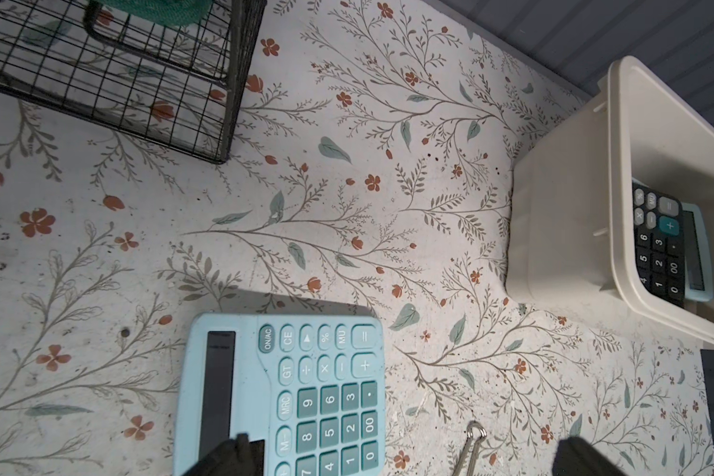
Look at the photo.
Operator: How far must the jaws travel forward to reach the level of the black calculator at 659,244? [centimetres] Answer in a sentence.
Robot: The gripper's remaining advance to be level with the black calculator at 659,244 is 23.6 cm.
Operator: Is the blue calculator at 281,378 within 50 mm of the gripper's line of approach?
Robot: No.
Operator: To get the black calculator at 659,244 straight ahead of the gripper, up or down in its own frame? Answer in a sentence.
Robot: In the gripper's own frame, pointing straight at the black calculator at 659,244 requires the gripper to move down.
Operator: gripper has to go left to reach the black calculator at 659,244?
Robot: No.
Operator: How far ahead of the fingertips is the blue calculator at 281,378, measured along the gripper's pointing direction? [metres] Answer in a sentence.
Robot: The along-axis distance from the fingertips to the blue calculator at 281,378 works out to 0.108 m.
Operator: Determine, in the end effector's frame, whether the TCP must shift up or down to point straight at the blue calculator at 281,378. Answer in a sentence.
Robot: To aim directly at the blue calculator at 281,378, the end effector must shift, in its own frame, down.
